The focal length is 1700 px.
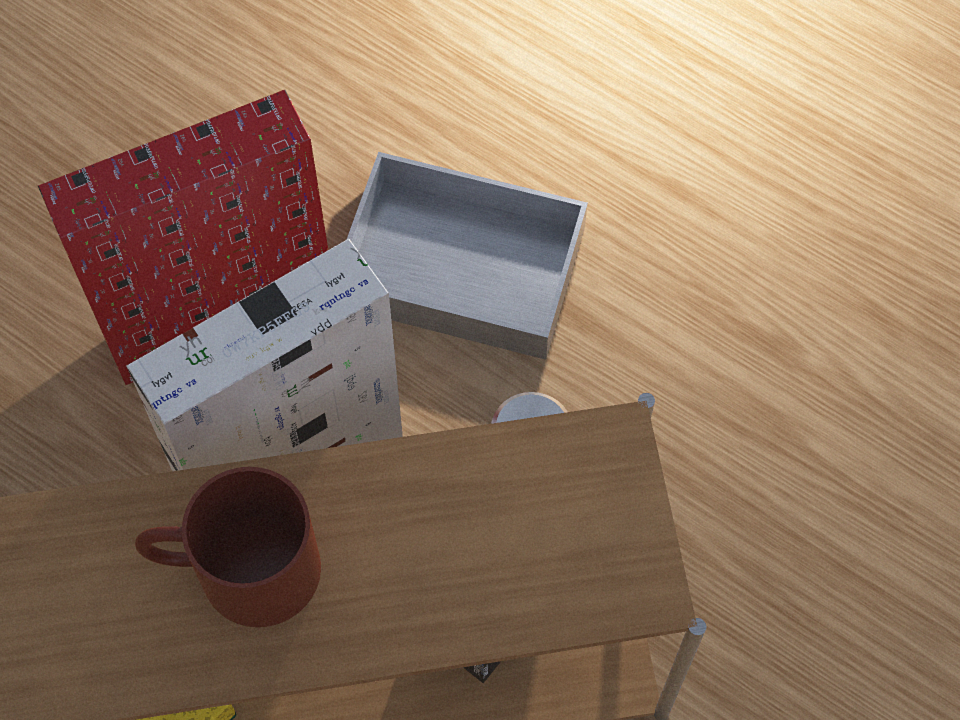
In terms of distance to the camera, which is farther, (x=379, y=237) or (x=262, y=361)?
(x=379, y=237)

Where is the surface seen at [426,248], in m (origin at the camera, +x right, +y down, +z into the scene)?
(-0.049, -0.103, 1.566)

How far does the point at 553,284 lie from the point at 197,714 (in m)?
0.500

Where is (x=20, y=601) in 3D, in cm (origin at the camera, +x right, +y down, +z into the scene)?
(-31.5, 16.6, 116.7)

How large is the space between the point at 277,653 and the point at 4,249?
1.950ft

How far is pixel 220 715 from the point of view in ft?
4.395

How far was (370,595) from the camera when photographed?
1169 millimetres

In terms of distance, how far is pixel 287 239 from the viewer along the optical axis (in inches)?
55.88

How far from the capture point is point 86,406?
1500 mm

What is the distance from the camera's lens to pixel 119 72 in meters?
1.651

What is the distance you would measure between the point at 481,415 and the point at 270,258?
23.2 centimetres

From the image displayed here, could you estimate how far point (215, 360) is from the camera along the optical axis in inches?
46.79

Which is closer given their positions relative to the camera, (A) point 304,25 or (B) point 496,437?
(B) point 496,437

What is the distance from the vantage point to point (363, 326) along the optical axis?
48.50 inches

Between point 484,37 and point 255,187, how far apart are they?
0.426m

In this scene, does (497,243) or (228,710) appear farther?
(497,243)

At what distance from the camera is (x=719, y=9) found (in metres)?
1.686
